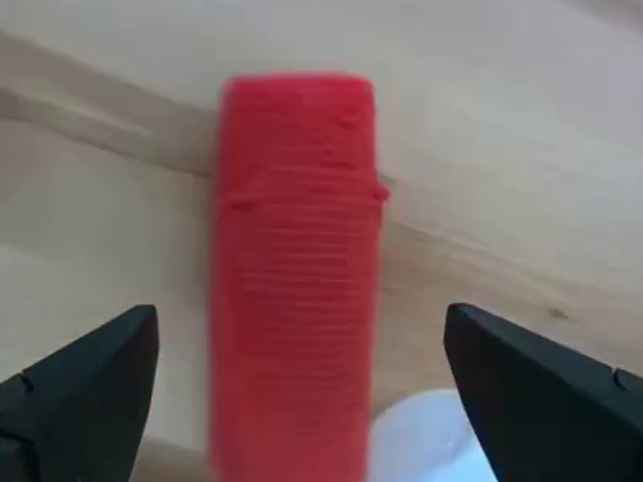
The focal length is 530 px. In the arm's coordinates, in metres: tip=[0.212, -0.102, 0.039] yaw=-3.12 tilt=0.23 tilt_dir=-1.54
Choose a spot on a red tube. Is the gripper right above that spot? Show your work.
Red tube: at (293, 279)
Spot straight below the gripper: (311, 312)
Offset right in the image ≈ -0.005 m
Offset up in the image ≈ 0.008 m
Image right, in the arm's axes = (cos(yaw), sin(yaw)) = (cos(-3.12), sin(-3.12)) = (-1.000, -0.022)
Image up, in the arm's axes = (-sin(yaw), cos(yaw)) = (0.022, -1.000)
Move = offset right × image right + offset up × image up = -0.005 × (-1.000, -0.022) + 0.008 × (0.022, -1.000) = (0.005, -0.008) m
New position = tip + move = (0.212, -0.102) + (0.005, -0.008) = (0.217, -0.110) m
Length of the move = √(0.005² + (-0.008)²) = 0.009 m
Lined up (within 0.02 m)? 0.009 < 0.02, so yes
